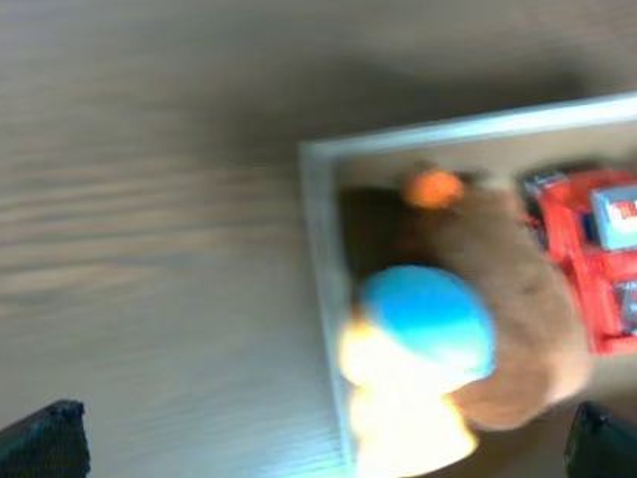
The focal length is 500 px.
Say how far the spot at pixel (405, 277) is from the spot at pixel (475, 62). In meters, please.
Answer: 0.188 m
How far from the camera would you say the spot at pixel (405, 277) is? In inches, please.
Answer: 7.2 in
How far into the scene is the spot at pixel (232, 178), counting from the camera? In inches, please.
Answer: 11.6 in
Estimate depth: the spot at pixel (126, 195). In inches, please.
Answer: 11.4 in
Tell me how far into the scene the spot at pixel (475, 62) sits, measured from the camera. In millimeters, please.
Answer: 310 mm
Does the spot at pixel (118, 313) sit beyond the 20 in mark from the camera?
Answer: no
